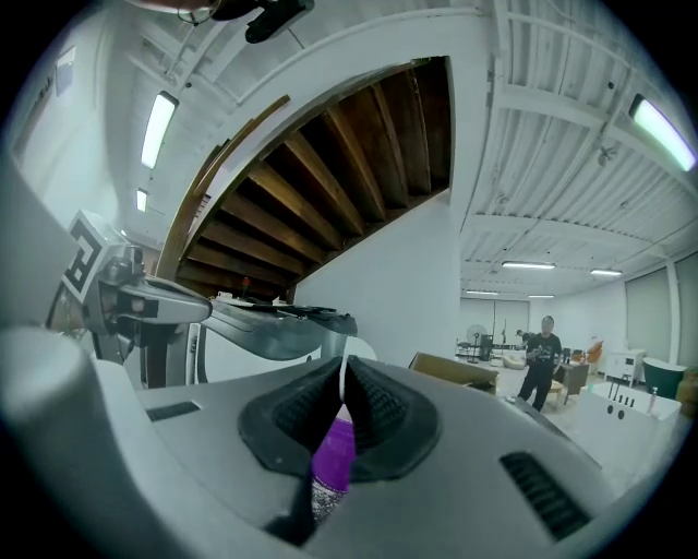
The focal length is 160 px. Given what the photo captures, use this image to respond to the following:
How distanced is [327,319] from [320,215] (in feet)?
2.867

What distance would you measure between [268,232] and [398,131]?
1.224 meters

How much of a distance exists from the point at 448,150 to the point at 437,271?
1.120 metres

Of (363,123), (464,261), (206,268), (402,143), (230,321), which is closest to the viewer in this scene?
(230,321)

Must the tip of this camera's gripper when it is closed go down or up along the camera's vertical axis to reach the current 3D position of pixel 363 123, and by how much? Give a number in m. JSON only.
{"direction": "up", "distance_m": 0.991}

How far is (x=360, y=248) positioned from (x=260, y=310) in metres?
1.299

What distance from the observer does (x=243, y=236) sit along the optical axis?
3.941 ft

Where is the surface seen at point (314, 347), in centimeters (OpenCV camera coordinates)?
(-15.2, 30.3, 65.9)

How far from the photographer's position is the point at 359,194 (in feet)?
4.261

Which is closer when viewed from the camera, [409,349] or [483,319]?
[409,349]

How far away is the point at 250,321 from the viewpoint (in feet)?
1.593

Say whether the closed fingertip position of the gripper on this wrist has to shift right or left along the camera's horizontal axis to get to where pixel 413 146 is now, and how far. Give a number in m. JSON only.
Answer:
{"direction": "right", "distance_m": 0.493}

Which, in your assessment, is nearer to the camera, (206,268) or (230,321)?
(230,321)

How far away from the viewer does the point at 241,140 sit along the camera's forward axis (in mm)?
820

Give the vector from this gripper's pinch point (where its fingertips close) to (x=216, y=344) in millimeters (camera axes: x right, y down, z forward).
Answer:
(-414, 161, 305)

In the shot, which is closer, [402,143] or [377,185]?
[402,143]

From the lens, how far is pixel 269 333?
47.8 centimetres

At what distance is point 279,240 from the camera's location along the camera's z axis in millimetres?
1298

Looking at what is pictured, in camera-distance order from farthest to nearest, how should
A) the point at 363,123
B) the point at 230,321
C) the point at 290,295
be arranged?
the point at 290,295 → the point at 363,123 → the point at 230,321

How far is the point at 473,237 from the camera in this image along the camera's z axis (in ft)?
7.725

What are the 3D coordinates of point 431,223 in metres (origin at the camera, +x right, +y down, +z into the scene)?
(0.824, -0.541, 1.540)

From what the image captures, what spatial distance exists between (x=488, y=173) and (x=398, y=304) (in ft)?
5.287

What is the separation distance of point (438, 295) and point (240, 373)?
5.148ft

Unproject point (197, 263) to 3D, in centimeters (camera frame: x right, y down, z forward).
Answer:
(-137.6, -11.4, 117.1)

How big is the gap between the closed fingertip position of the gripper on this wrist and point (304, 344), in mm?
550

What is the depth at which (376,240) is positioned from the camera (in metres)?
1.684

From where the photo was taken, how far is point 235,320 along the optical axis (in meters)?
0.475
